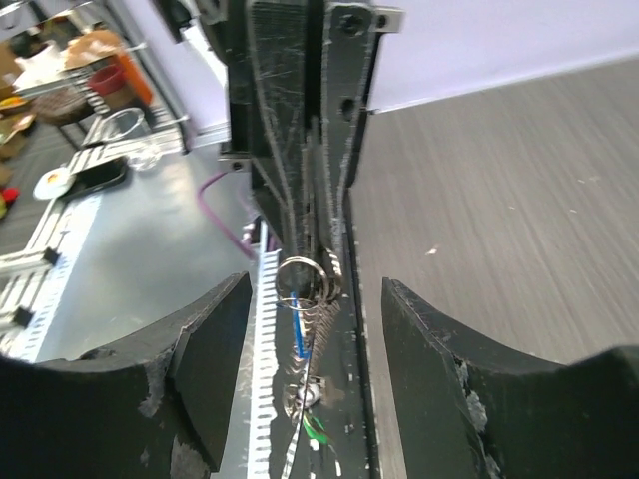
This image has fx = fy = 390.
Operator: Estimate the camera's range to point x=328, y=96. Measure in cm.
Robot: 16.4 centimetres.
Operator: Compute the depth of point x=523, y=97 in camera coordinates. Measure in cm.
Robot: 64.8 centimetres.
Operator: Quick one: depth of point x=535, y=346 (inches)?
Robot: 16.2 inches.
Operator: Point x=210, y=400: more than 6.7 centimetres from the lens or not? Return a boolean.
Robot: True
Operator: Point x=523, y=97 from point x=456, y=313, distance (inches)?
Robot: 16.5 inches.
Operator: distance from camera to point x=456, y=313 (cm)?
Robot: 45.4 centimetres.
